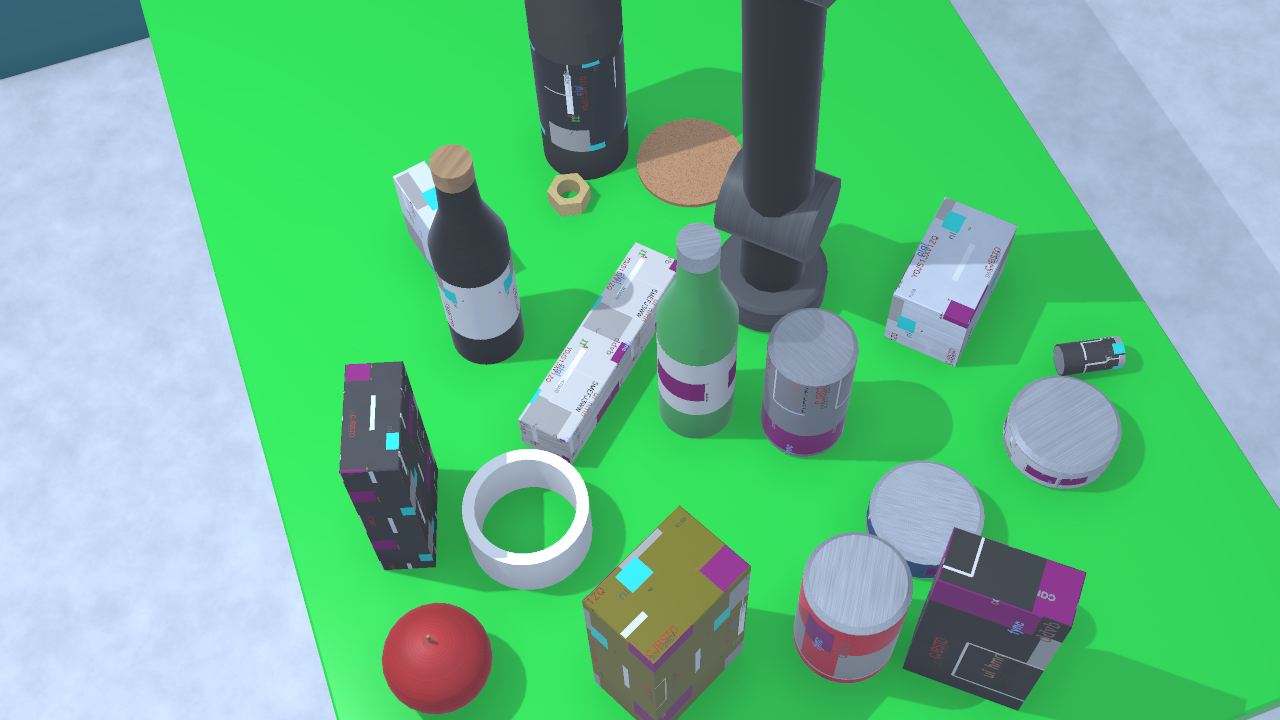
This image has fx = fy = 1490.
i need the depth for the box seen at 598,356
From where the picture was taken, the box seen at 598,356 is about 1.17m away.
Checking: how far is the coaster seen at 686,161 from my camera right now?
The scene depth at the coaster seen at 686,161 is 1.31m.
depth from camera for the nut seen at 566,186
The nut seen at 566,186 appears at a camera distance of 1.30m.
